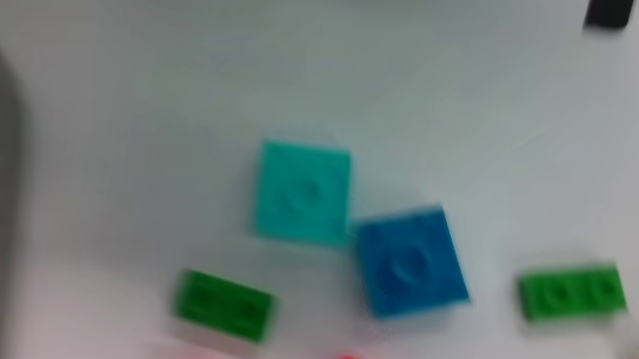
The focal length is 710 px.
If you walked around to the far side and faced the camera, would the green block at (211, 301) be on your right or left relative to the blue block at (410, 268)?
Right.
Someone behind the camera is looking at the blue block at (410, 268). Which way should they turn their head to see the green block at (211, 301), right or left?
Left.
